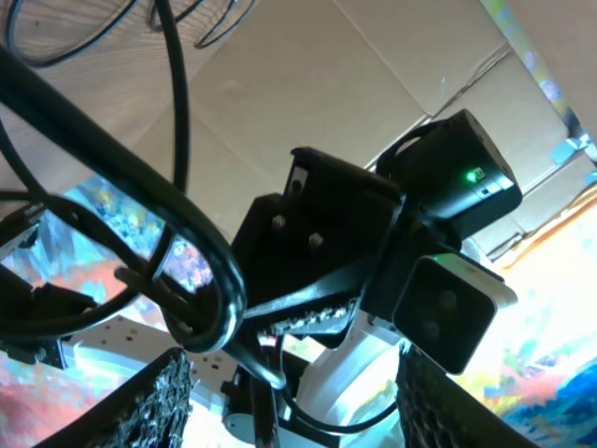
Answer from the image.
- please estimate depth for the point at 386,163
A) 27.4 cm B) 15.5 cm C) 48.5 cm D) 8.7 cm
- A
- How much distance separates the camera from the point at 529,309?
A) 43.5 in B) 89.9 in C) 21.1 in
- A
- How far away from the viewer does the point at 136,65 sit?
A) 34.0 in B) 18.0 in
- B
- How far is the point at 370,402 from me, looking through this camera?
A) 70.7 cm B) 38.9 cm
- B
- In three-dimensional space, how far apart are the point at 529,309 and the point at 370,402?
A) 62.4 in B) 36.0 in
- B
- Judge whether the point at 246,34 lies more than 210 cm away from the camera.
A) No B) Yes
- A
